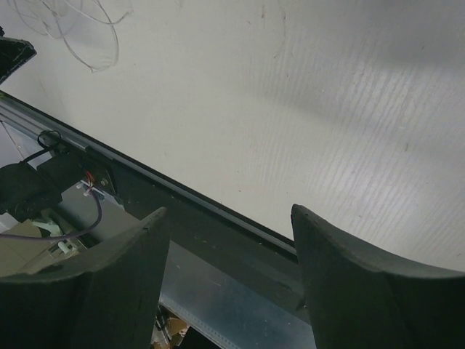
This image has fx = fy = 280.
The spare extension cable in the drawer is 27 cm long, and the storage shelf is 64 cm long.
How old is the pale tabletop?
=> I can't tell its age from the photo.
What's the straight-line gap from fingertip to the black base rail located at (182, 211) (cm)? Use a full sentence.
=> The black base rail located at (182, 211) lies roughly 29.9 cm from the fingertips.
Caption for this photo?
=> A gripper hovers over the edge of a pale, mostly bare surface, with a thin, loose wire or cord near one corner.
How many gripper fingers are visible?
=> Two gripper fingers are visible.
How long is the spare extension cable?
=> 27 cm
